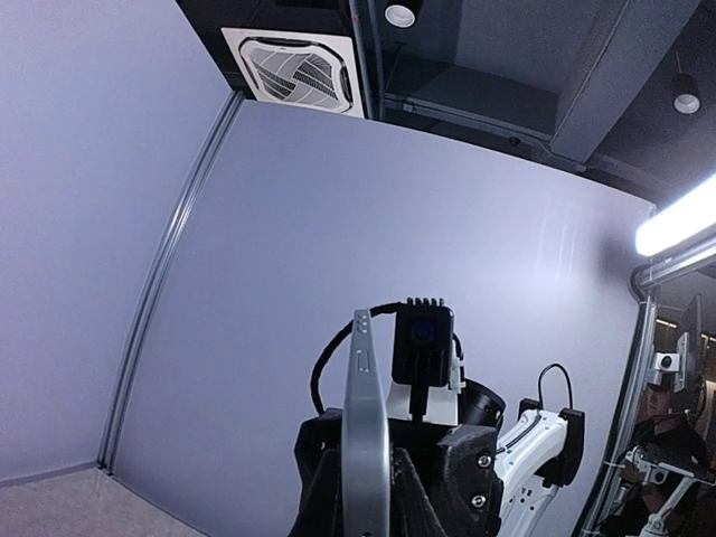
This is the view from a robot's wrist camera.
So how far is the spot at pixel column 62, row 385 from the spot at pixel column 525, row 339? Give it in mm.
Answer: around 879 mm
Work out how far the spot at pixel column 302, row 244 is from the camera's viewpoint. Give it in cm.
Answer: around 78.9 cm
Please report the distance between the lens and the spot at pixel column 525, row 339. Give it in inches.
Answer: around 27.1 in
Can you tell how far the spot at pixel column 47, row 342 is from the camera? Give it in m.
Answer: around 0.528 m
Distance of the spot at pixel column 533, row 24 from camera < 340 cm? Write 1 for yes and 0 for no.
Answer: 1
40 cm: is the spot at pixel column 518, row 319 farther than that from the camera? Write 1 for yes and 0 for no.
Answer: 1
